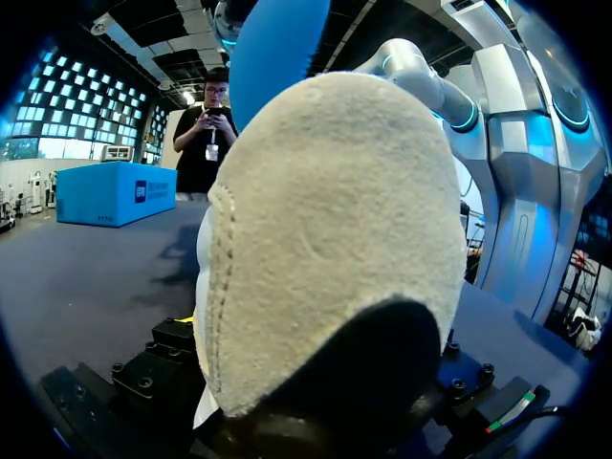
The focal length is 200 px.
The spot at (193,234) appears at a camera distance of 34 centimeters.
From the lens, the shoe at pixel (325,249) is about 4 centimeters away.
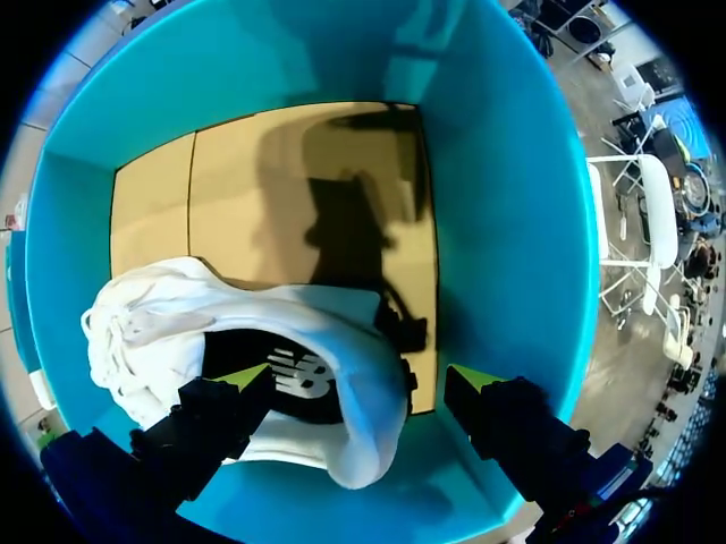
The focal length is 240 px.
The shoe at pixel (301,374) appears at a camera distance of 13 centimeters.
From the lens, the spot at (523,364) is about 8 centimeters away.
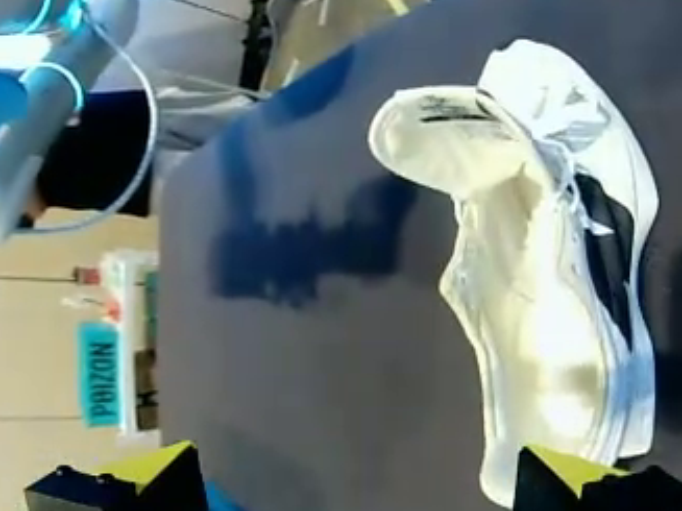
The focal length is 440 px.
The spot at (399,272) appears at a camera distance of 40 centimeters.
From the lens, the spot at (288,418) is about 52 centimeters away.
